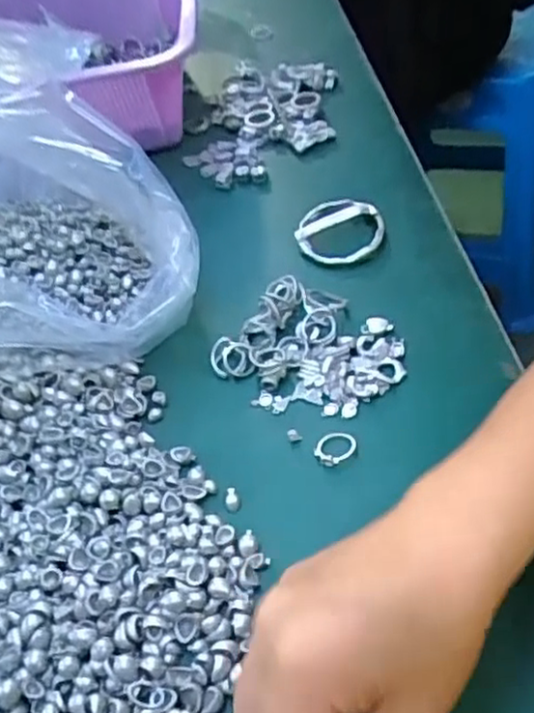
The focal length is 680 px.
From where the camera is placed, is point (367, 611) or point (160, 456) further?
point (160, 456)

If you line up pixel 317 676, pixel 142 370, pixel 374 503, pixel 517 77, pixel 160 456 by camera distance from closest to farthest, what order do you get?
pixel 317 676 → pixel 374 503 → pixel 160 456 → pixel 142 370 → pixel 517 77

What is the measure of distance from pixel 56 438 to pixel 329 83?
38.6 centimetres

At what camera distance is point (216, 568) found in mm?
316

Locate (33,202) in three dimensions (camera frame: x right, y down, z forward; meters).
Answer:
(-0.150, -0.097, 0.479)

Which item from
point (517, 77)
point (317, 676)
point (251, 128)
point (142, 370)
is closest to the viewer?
point (317, 676)

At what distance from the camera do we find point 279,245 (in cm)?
47.7

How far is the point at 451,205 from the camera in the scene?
1.513m

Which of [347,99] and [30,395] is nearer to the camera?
[30,395]

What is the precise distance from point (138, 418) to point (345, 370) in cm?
12.1

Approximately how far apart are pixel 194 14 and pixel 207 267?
356 millimetres

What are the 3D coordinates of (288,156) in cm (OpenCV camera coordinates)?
(1.8, -15.3, 55.8)

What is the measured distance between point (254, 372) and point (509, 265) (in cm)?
100.4

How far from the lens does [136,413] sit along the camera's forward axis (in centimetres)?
40.0

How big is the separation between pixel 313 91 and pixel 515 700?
491mm

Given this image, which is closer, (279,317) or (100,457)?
(100,457)

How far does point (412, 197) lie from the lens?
1.574 feet

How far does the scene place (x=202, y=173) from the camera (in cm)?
55.9

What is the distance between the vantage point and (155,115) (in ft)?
1.848

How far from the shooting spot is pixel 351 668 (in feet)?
0.652

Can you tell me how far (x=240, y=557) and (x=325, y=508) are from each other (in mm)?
49

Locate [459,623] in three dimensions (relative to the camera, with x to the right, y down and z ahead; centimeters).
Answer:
(6.2, 8.7, 20.9)

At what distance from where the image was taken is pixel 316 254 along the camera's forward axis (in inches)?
18.43
